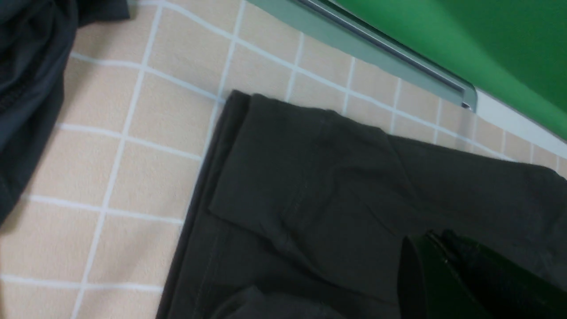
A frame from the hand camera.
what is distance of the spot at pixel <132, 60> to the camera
21.2 centimeters.
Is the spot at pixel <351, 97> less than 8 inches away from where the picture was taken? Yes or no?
No.
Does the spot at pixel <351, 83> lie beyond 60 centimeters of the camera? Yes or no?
No.
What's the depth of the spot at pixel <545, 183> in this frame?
39.2 centimeters.
